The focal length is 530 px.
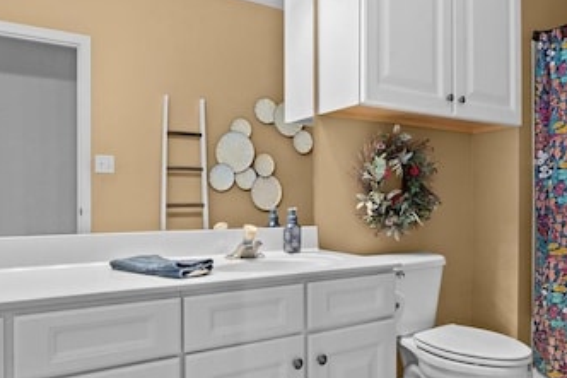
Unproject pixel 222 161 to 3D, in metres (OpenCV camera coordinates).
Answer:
(-0.23, -0.10, 2.08)

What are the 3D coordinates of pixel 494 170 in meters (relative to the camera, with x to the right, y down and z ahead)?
(1.16, -0.10, 2.79)

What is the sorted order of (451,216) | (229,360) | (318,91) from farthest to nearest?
(451,216)
(318,91)
(229,360)

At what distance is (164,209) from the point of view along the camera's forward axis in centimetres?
195

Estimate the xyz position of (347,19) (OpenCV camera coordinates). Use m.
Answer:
(0.27, -0.70, 2.20)

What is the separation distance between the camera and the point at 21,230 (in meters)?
1.72

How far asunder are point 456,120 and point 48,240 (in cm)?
182

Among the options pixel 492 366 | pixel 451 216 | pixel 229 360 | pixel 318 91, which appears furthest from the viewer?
pixel 451 216

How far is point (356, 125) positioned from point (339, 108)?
0.88 ft

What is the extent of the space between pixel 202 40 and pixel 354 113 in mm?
739

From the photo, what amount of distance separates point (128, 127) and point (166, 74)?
0.24 meters

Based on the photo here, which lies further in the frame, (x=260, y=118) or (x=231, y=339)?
(x=260, y=118)

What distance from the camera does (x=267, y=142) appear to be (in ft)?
7.24

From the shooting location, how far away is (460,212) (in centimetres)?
284

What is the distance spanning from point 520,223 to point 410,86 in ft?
3.33

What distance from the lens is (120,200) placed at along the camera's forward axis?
1.87m

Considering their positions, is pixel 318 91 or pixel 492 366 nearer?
pixel 492 366

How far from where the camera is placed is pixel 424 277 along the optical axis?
7.83ft

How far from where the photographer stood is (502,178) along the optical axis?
2744mm

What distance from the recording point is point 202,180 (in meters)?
2.03

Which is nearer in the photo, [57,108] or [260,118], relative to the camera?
[57,108]

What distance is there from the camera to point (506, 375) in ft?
6.33

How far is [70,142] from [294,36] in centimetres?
102
